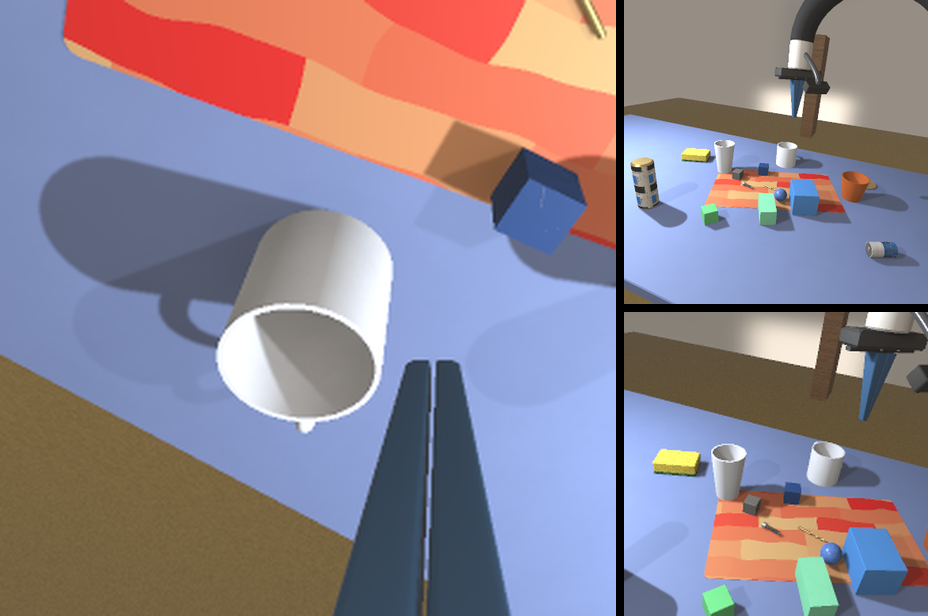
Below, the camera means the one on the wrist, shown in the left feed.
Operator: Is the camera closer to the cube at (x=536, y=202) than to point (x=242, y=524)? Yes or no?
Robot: yes
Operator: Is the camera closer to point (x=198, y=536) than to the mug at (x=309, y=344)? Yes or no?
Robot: no
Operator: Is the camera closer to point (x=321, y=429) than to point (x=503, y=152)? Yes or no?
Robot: no
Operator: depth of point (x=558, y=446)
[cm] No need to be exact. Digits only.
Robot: 50
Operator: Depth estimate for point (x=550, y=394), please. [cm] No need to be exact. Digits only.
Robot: 46
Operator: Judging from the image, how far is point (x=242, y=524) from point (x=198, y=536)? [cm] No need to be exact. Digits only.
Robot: 14
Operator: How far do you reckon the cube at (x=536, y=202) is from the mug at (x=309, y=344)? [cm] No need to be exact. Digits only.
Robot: 17
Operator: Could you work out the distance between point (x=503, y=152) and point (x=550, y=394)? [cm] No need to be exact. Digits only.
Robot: 19
